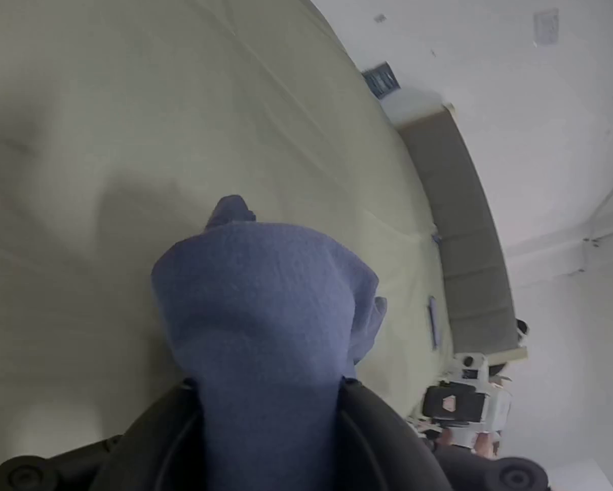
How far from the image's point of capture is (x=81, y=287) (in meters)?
0.095

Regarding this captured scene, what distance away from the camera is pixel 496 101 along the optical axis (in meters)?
1.253

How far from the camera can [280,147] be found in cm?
25.7

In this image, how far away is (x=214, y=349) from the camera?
8.3cm

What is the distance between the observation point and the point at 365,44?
0.969 metres

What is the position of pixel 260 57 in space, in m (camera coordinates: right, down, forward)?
(-0.045, -0.207, 0.271)

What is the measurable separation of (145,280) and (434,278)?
934 mm

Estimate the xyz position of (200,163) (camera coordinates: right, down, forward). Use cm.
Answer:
(-6.7, -5.2, 16.9)

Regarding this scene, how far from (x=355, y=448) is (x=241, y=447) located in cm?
3.4

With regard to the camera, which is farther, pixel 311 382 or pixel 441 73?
pixel 441 73

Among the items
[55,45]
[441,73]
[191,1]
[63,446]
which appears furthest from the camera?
[441,73]

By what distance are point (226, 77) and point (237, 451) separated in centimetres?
25.4

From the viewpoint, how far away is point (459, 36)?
0.905m

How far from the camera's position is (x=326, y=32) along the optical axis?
608 mm

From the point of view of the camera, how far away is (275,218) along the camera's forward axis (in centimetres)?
22.3

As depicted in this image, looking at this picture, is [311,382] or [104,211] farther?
[104,211]

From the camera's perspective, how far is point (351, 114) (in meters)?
0.515

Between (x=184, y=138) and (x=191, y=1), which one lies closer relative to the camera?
(x=184, y=138)

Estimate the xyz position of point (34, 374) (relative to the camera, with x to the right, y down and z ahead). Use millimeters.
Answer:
(-102, 51, 68)

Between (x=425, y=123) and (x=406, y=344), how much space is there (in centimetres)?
127.1

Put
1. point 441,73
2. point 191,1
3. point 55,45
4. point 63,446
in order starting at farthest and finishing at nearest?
point 441,73 > point 191,1 > point 55,45 > point 63,446

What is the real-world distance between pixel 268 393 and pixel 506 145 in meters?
2.269

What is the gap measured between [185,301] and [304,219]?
18.1 cm
